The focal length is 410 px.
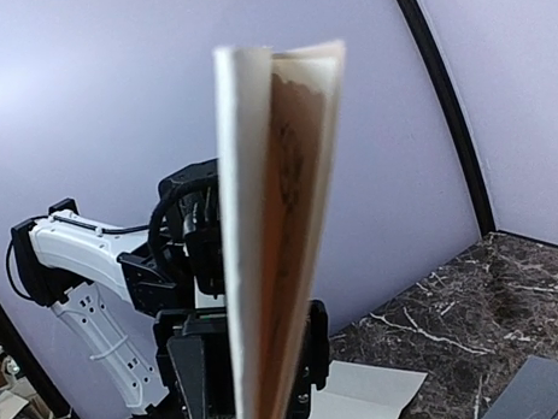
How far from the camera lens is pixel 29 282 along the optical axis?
447 mm

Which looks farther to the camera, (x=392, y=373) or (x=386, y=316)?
(x=386, y=316)

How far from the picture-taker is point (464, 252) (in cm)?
83.1

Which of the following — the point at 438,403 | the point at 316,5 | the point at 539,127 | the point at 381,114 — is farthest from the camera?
the point at 381,114

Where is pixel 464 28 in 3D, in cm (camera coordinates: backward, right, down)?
(-69.7, 36.3, -35.1)

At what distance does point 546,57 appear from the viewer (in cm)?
55.4

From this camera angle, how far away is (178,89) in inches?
27.11

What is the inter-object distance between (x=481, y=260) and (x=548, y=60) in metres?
0.409

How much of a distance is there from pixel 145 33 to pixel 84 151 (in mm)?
234

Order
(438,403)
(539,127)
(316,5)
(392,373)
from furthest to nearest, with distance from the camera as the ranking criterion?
1. (316,5)
2. (539,127)
3. (392,373)
4. (438,403)

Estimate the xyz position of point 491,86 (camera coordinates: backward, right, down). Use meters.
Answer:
(-0.713, 0.416, -0.241)

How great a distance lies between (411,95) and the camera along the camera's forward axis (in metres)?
0.823

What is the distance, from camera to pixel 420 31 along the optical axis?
79.1 cm

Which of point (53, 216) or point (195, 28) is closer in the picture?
point (53, 216)

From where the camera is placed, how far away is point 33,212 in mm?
639

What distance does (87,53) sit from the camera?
633mm

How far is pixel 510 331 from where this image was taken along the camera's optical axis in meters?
0.552

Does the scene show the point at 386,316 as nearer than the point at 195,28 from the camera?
No

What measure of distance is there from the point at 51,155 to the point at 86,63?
0.570ft

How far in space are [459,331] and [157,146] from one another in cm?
59.9

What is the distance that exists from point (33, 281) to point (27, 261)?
2.9 cm

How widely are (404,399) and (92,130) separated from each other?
65.8 cm

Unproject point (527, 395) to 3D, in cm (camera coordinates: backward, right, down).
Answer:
(-42.8, 32.3, 23.3)
